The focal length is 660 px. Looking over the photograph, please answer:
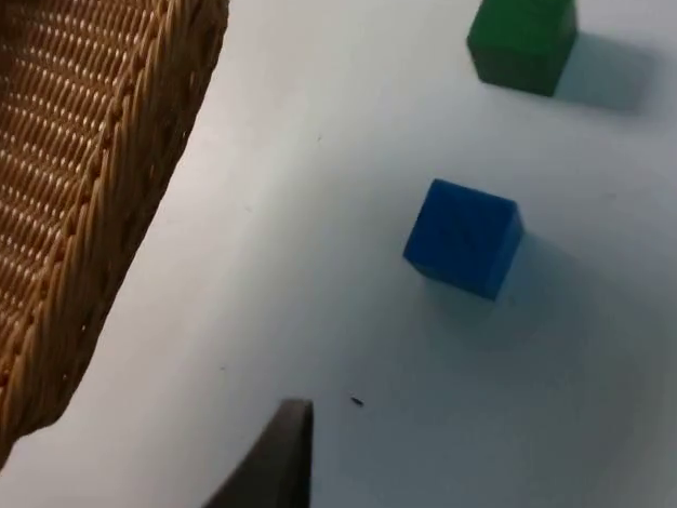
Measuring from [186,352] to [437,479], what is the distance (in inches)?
7.56

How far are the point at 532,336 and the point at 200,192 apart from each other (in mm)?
259

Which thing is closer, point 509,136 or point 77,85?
point 77,85

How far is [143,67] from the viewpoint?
0.868ft

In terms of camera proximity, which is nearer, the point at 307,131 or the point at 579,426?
the point at 579,426

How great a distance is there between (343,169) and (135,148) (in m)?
0.212

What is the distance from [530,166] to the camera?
0.414 metres

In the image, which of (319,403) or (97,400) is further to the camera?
(97,400)

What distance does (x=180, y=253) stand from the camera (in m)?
0.485

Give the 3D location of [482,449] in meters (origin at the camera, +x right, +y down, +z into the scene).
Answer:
(0.082, 0.111, 0.373)

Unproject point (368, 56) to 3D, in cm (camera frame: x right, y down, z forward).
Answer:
(2.1, -14.2, 48.0)

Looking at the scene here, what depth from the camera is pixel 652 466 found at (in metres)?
0.342

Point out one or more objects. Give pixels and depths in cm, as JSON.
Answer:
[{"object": "green cube", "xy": [520, 41], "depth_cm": 38.8}, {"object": "blue cube", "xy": [465, 238], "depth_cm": 36.1}]

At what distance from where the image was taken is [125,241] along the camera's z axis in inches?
10.90

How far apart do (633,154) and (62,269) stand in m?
0.320

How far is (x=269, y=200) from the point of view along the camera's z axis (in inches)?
18.56

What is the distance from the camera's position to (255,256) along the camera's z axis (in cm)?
46.2

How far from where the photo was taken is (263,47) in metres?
0.511
